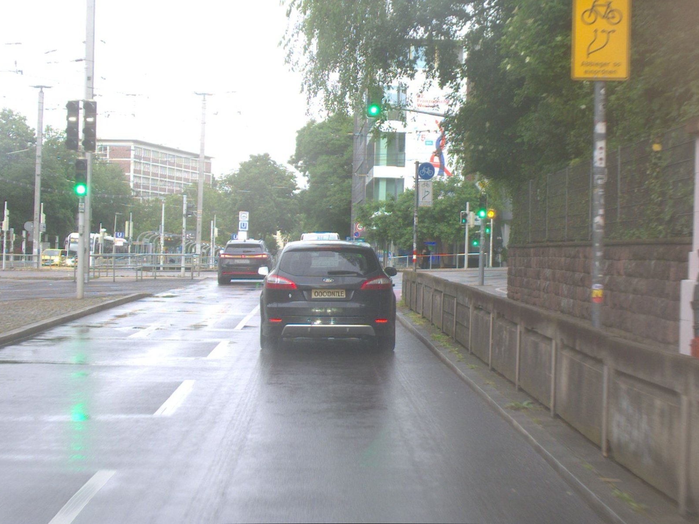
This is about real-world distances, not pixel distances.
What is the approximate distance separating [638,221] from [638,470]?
38.8 feet

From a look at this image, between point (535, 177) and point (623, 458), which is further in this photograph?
point (535, 177)

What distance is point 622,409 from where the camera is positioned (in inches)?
375

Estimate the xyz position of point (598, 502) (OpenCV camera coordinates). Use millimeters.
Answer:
(1425, 1369, 8584)

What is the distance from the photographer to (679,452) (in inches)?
313

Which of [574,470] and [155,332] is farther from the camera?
[155,332]

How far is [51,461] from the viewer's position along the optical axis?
10294mm

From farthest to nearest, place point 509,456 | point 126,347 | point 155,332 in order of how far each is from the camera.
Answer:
point 155,332
point 126,347
point 509,456

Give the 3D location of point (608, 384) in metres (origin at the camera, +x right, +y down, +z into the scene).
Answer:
(1.75, 0.82, 10.15)

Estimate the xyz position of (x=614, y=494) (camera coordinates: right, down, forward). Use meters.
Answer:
(1.54, 1.34, 8.69)

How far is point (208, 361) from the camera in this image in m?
19.0

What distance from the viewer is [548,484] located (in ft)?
30.9

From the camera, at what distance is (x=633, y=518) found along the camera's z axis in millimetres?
7950

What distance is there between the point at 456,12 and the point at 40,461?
20.7m

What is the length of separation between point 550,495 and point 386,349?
32.5 feet

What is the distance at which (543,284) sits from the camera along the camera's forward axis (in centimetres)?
3044

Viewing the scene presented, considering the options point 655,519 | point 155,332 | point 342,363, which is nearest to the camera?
point 655,519

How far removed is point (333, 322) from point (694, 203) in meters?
4.71

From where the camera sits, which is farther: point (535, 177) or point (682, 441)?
point (535, 177)

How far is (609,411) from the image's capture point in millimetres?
9996

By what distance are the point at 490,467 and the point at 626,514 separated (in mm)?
2221

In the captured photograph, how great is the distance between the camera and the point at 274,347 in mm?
18901

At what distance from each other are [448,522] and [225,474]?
83.2 inches
